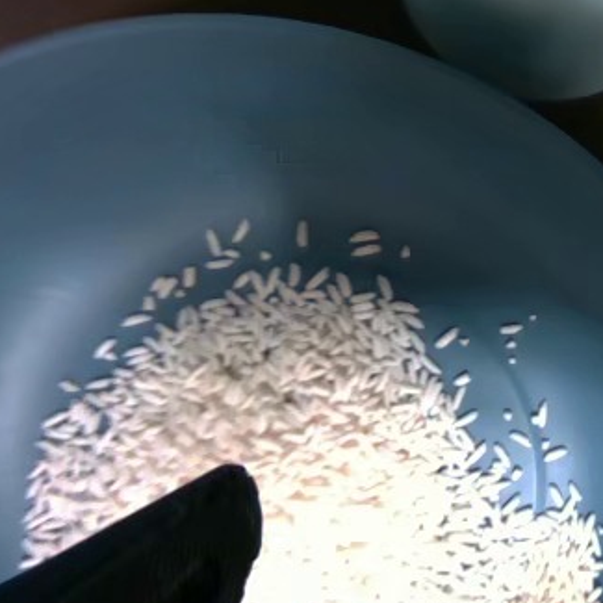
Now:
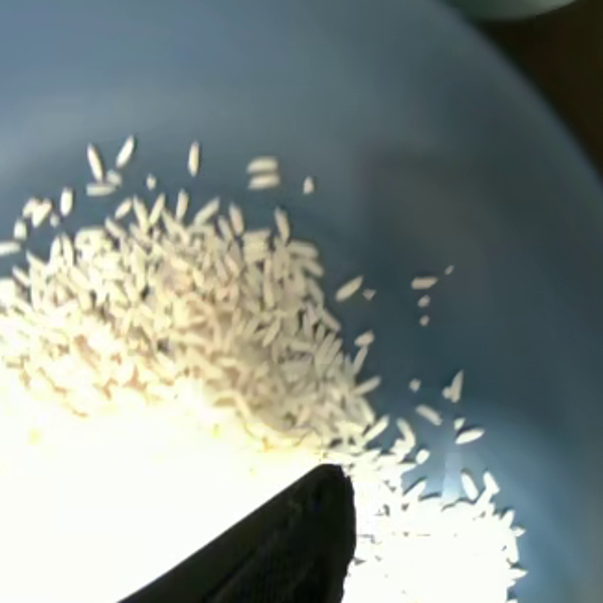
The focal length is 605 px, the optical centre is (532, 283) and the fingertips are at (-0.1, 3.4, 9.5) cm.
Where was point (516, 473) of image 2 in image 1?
[595, 481]
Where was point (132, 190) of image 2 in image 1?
[249, 265]
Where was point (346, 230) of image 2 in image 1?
[440, 289]
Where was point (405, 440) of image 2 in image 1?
[501, 462]
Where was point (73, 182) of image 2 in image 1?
[195, 262]
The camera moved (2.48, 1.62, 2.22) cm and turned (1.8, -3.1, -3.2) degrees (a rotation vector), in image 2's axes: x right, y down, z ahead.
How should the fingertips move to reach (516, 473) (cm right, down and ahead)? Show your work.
In image 1: (595, 481)
Lens distortion: small
Corrected for the turn = (595, 481) rotated by (-1.8, 3.1, 3.2) degrees = (617, 508)
Parallax in x = 617 - 516 = 101 px
Pixels from centre = 617 - 532 = 85 px
Depth = (focal length × move right - pixels from centre × move ahead) / parallax = (605 × 2.48 - 85 × 2.22) / 101 = (1500.4 - 188.7) / 101 = 1311.7 / 101 = 13.0 cm
Right of the camera = (x - centre x) × depth / focal length = (516 - 532) × 13.0 / 605 = -0.3 cm
Down from the camera = (y - centre y) × depth / focal length = (473 - 283) × 13.0 / 605 = 4.1 cm
Offset = (right, down, depth) - fingertips = (-0.3, 4.1, 13.0) - (-0.1, 3.4, 9.5) = (-0.2, 0.7, 3.5) cm
Is that point where the fingertips would close? no
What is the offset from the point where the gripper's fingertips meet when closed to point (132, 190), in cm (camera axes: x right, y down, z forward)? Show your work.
In image 1: (249, 265)
Lens distortion: small
Corrected for the turn = (249, 265) rotated by (-1.8, 3.1, 3.2) degrees = (289, 270)
Parallax in x = 289 - 132 = 157 px
Pixels from centre = 289 - 532 = -243 px
Depth = (focal length × move right - pixels from centre × move ahead) / parallax = (605 × 2.48 - (-243) × 2.22) / 157 = (1500.4 - (-539.46)) / 157 = 2039.86 / 157 = 13.0 cm
Right of the camera = (x - centre x) × depth / focal length = (132 - 532) × 13.0 / 605 = -8.6 cm
Down from the camera = (y - centre y) × depth / focal length = (190 - 283) × 13.0 / 605 = -2.0 cm
Offset = (right, down, depth) - fingertips = (-8.6, -2.0, 13.0) - (-0.1, 3.4, 9.5) = (-8.5, -5.4, 3.5) cm
Is that point where the fingertips would close? no
